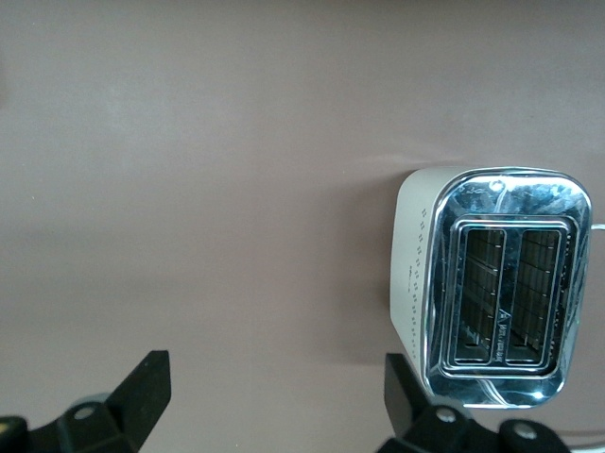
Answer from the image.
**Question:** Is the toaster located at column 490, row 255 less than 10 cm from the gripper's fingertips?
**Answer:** Nope

